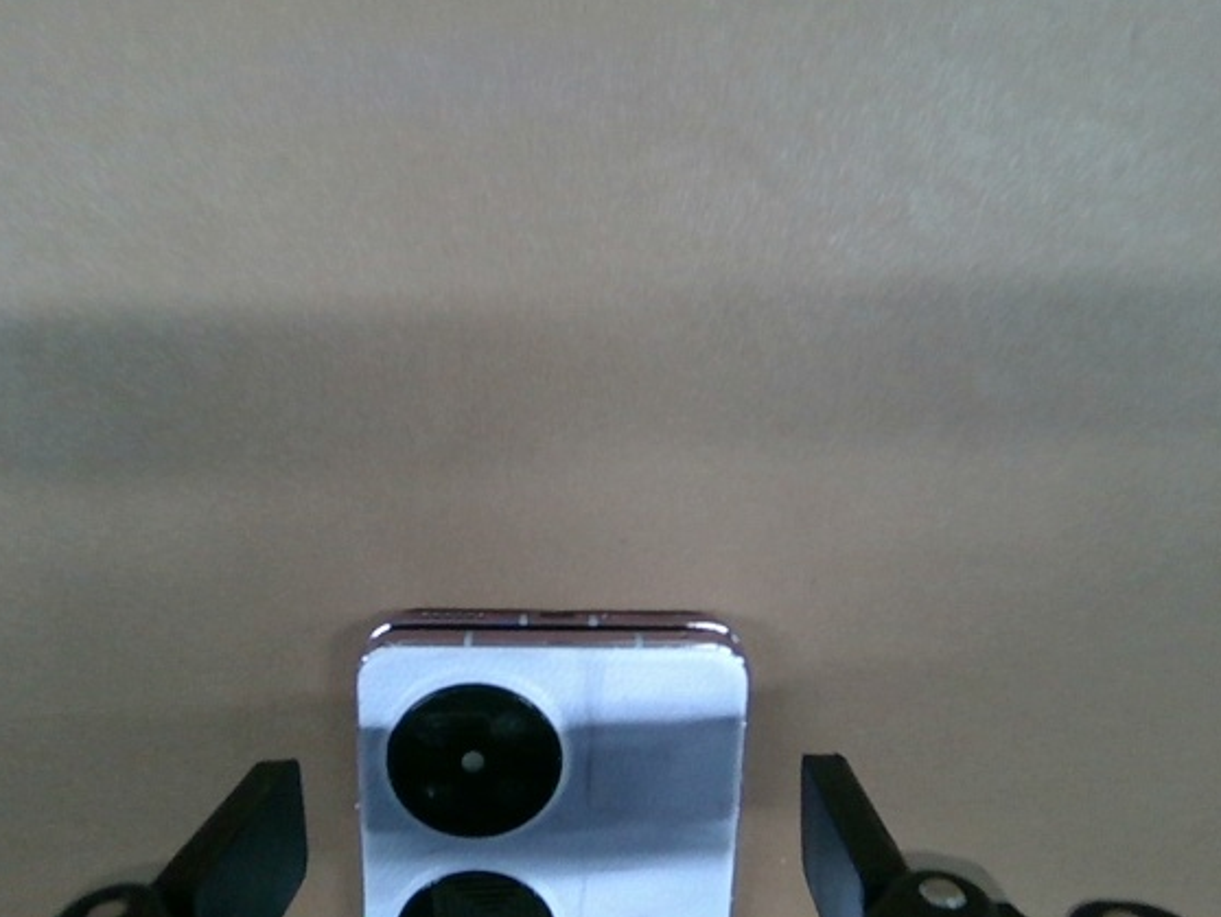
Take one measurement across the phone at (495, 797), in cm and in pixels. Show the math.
Real size ≈ 6.9 cm
Edge pixels: (362, 797), (738, 797)
Size in pixels = 738 - 362 = 376 px
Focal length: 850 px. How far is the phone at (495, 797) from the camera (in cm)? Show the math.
Depth = focal length * real size / size in pixels = 850 * 6.9 / 376 = 15.6 cm
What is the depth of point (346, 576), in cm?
16.0
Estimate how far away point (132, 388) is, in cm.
15.0
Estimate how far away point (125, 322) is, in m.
0.15
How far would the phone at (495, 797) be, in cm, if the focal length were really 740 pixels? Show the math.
Depth = focal length * real size / size in pixels = 740 * 6.9 / 376 = 13.6 cm
